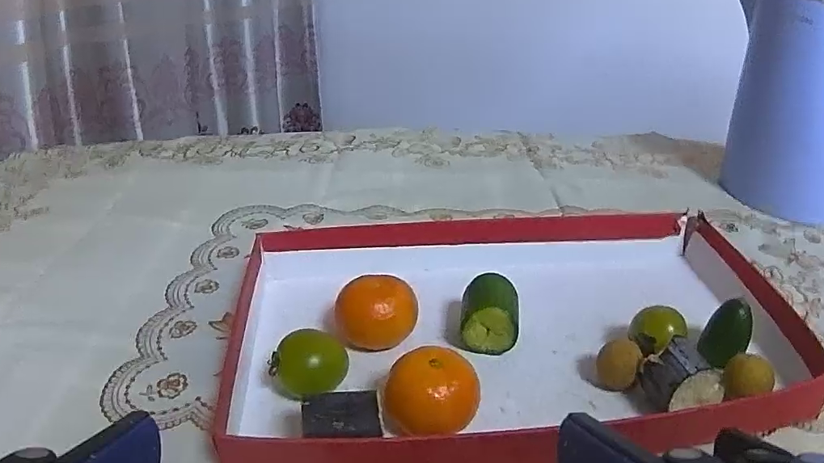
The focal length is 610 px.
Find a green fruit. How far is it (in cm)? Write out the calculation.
Position in the image: (306, 362)
Endpoints: (278, 346), (340, 382)
Apparent size = sqrt((340 - 278)^2 + (382 - 346)^2) = 72 px
Actual size ≈ 3.5 cm
Depth = focal length * actual size / apparent size = 610 * 3.5 / 72 = 29.7 cm
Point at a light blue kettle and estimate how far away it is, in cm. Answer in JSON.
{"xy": [796, 157], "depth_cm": 45.6}
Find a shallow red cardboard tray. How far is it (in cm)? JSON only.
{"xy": [247, 460], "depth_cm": 23.4}
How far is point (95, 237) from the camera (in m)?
0.473
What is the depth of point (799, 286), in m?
0.366
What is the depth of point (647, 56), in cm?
101.9
